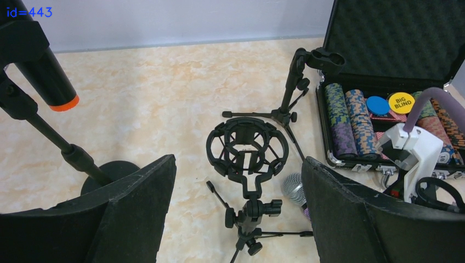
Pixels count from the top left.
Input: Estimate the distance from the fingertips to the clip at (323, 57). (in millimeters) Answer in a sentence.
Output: The clip at (323, 57) lies roughly 266 mm from the fingertips.
